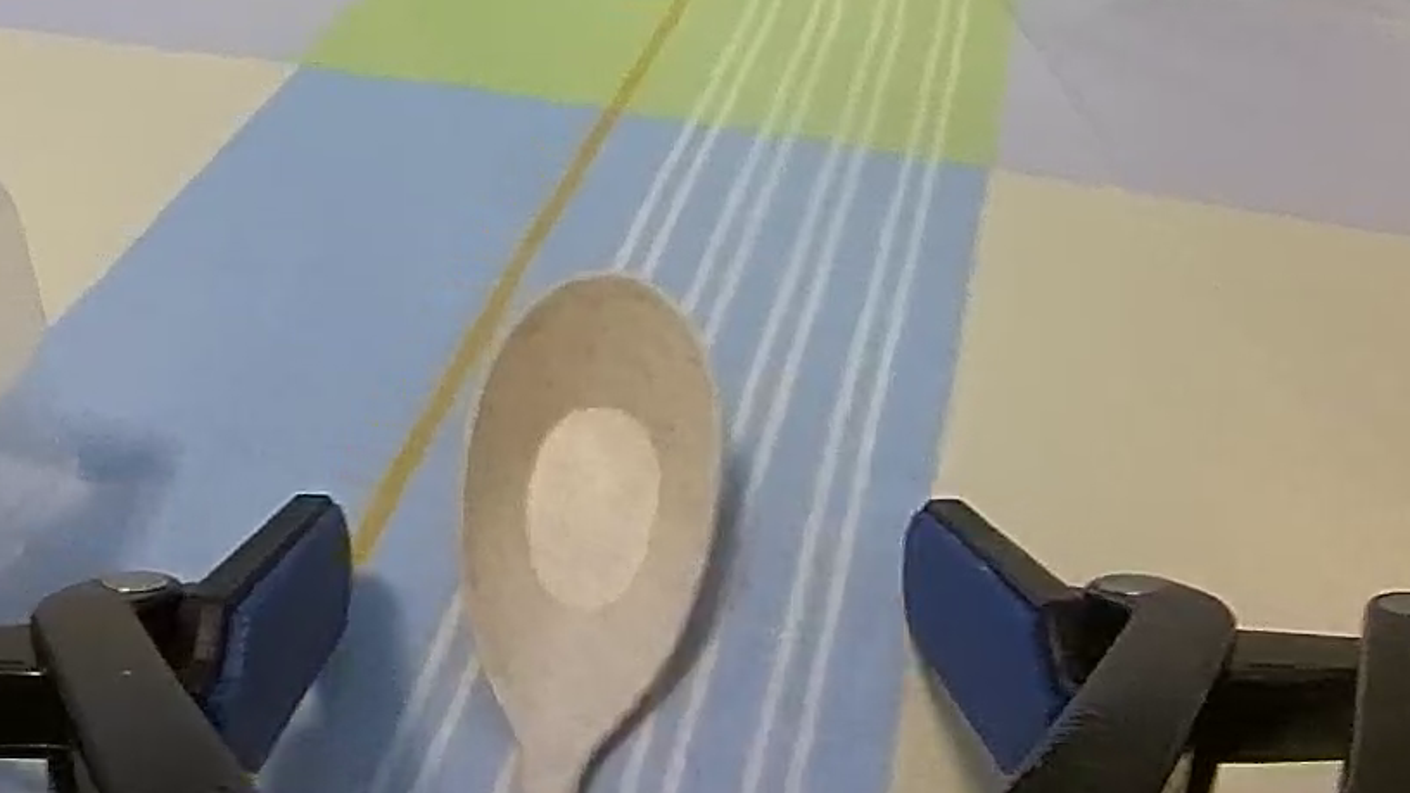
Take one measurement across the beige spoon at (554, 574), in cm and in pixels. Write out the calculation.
Real size ~ 3.1 cm
Edge pixels: (463, 568), (700, 585)
Apparent size = sqrt((700 - 463)**2 + (585 - 568)**2) = 238 px
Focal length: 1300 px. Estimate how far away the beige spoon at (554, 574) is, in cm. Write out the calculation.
Distance from the camera = focal length * real size / apparent size = 1300 * 3.1 / 238 = 16.9 cm
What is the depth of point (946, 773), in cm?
14.6
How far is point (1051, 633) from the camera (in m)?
0.100
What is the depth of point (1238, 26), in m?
0.298
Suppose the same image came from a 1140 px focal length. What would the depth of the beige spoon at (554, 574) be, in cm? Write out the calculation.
Distance from the camera = focal length * real size / apparent size = 1140 * 3.1 / 238 = 14.8 cm
